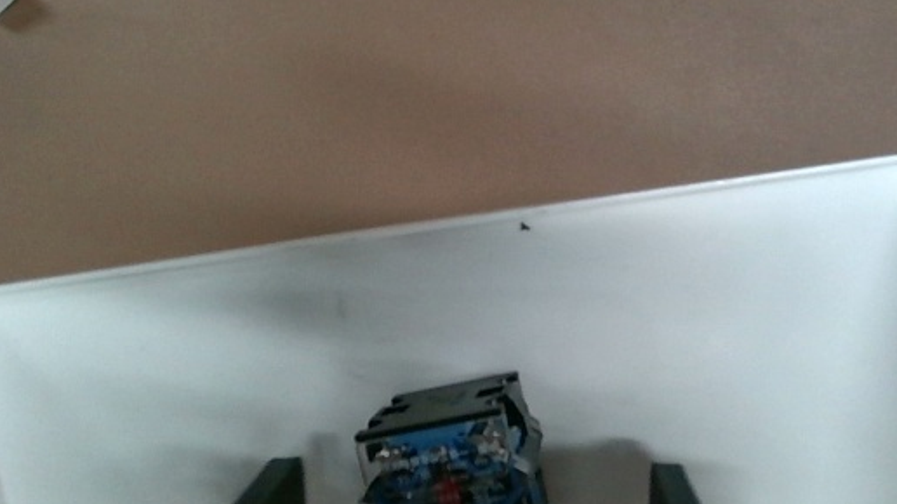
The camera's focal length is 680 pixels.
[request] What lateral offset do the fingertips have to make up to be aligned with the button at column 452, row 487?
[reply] 5 mm to the left
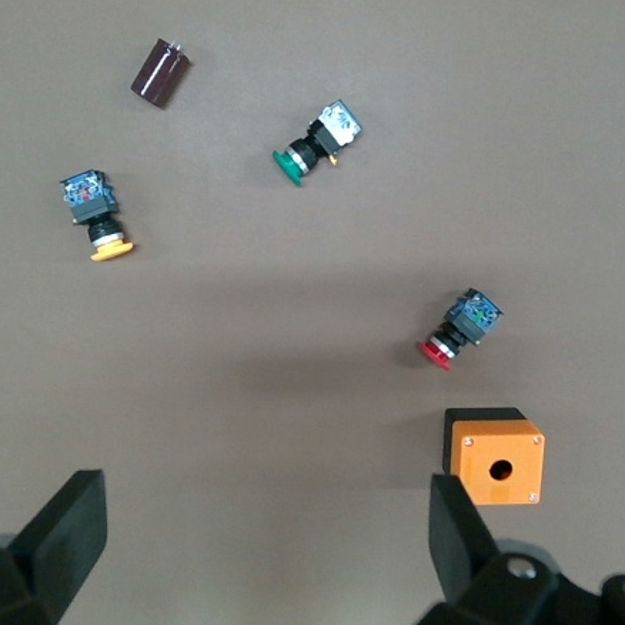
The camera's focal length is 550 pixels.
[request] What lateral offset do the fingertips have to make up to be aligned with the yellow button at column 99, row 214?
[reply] 175 mm to the left
